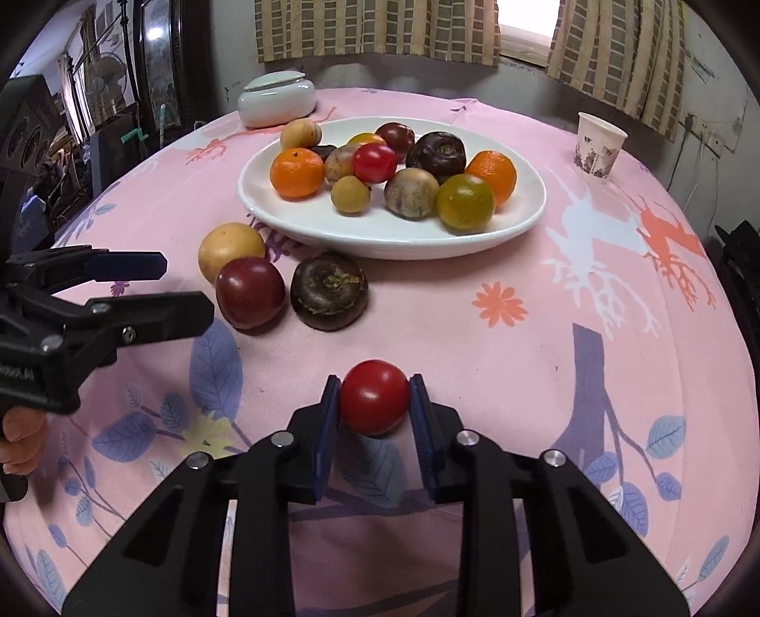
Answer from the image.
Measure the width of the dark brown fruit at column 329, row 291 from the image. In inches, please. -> 1.6 inches wide.
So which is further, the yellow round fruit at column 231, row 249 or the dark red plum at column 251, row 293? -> The yellow round fruit is the farther one.
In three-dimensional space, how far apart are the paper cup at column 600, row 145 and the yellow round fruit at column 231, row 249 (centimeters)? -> Somewhere around 40.8 centimeters.
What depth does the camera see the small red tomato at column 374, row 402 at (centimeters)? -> It's about 10.6 centimeters away.
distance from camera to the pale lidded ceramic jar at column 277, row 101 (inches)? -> That's 14.0 inches.
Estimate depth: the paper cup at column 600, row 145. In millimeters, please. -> Maybe 237 millimeters.
